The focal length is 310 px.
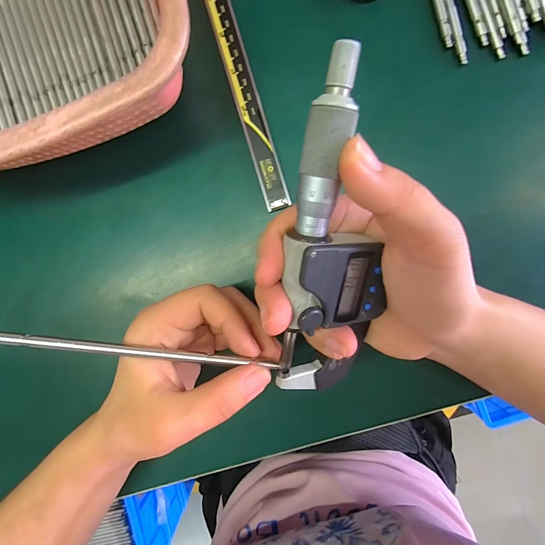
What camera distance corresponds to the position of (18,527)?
0.174 metres

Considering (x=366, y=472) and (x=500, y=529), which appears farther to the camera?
(x=500, y=529)

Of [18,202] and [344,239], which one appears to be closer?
[344,239]

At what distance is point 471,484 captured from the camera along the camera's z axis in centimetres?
116.2

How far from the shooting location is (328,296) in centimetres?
13.5

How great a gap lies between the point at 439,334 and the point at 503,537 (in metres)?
1.490

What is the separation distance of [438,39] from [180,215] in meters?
0.212

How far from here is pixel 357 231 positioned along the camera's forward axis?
0.149m

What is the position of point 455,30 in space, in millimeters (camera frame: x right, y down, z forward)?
(117, -154, 197)

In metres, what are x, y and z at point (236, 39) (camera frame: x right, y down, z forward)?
(-0.024, -0.156, 0.206)

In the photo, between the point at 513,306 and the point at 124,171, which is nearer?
the point at 513,306

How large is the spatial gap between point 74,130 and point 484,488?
5.110 feet

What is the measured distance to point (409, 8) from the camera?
0.664 feet

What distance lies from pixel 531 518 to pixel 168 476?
1.369 meters

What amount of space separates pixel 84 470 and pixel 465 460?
144.9cm

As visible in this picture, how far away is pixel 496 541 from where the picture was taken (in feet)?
3.623

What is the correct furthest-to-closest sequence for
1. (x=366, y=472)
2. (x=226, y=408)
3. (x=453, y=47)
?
(x=366, y=472)
(x=453, y=47)
(x=226, y=408)

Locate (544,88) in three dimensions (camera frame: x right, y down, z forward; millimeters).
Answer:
(175, -119, 199)

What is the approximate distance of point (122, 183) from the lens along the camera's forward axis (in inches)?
9.02

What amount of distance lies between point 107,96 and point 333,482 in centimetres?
32.2

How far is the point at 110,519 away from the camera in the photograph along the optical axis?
0.667 meters

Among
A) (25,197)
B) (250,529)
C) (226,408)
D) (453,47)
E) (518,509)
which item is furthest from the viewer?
(518,509)

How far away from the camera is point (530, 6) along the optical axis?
0.623 feet
